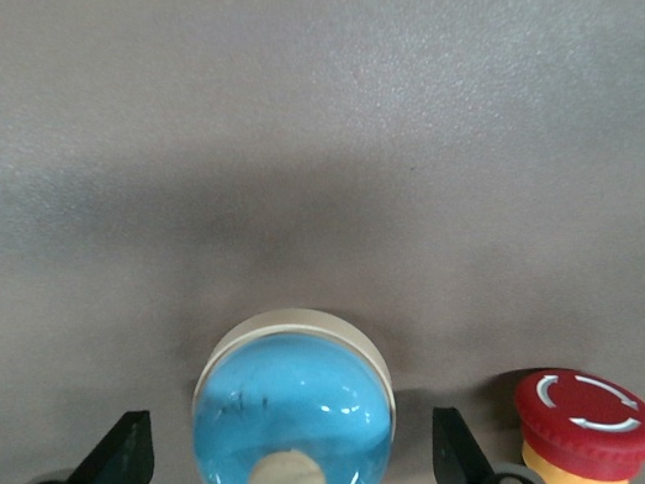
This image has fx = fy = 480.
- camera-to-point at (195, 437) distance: 133 millimetres
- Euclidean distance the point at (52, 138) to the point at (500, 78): 135 millimetres
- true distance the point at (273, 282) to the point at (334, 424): 49 millimetres
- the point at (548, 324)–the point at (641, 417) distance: 35 millimetres
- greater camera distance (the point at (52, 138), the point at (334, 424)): the point at (52, 138)
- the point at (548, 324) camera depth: 154 millimetres
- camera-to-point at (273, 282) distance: 153 millimetres
